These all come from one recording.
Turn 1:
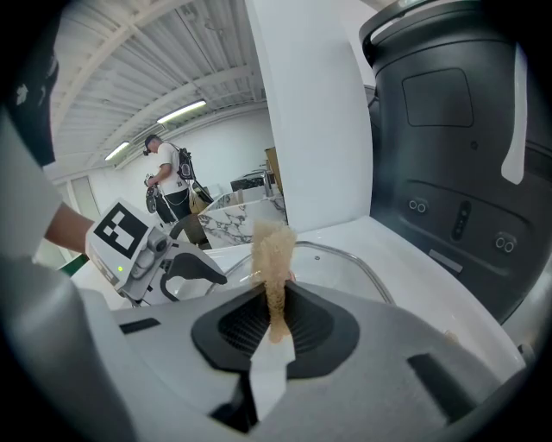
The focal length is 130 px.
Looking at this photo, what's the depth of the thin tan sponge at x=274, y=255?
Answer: 0.3 feet
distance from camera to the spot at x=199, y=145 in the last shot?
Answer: 11.2 feet
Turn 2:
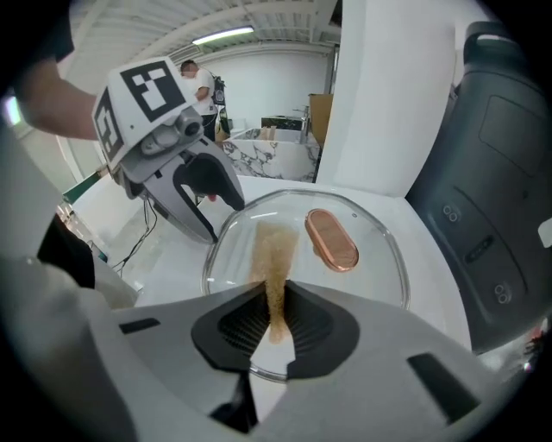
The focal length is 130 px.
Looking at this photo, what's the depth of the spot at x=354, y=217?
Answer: 0.8 feet
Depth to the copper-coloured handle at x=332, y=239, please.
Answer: 0.4 feet
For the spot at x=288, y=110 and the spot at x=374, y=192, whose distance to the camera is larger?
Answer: the spot at x=288, y=110
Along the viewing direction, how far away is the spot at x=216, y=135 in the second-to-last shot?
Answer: 11.1 feet
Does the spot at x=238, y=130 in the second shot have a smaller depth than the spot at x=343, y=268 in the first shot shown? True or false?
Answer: false
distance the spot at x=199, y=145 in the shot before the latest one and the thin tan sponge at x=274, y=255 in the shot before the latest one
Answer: 15.4 feet
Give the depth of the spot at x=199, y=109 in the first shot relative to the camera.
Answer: 8.7 feet
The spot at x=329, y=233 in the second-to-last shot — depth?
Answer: 1.0 feet
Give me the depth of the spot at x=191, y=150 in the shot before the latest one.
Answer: 11.2 feet
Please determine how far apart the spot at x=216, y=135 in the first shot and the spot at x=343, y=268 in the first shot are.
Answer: 14.9 feet
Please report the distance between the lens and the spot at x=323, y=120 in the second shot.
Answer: 3.5 feet
